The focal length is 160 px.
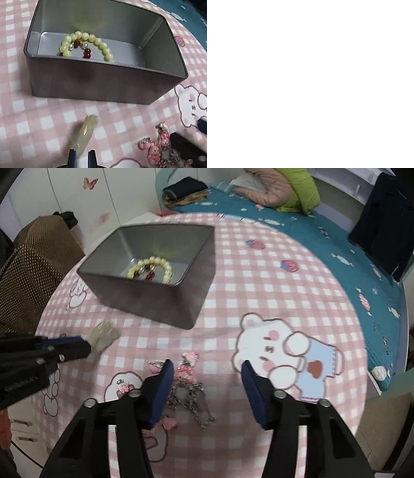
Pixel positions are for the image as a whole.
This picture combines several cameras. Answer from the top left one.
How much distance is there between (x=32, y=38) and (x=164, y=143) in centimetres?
17.7

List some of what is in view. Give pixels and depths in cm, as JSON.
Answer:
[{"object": "pale jade pendant", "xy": [85, 134], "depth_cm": 14.1}, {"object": "grey tin", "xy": [102, 86], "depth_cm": 14.7}, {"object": "pink checked table", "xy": [7, 129], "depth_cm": 13.2}]

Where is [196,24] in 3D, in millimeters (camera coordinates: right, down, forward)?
(713, -479, 1036)

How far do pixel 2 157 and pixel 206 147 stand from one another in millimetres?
266

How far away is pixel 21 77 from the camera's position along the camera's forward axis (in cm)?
16.2

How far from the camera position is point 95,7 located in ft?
0.56

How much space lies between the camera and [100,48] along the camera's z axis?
0.21m

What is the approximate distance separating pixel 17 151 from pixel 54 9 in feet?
0.51

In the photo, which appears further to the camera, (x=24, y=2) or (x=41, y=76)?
(x=24, y=2)

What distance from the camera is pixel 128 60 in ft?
0.71

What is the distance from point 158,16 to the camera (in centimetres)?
18.4

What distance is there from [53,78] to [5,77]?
7.2cm

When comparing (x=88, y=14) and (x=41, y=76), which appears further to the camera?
(x=88, y=14)

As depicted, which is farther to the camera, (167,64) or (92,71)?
(167,64)

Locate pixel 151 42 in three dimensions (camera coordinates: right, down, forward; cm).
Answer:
(6.5, -5.7, 21.1)

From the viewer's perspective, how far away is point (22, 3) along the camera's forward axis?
0.722 feet

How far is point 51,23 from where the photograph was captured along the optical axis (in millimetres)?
186

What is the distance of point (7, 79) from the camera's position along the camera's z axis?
156 millimetres
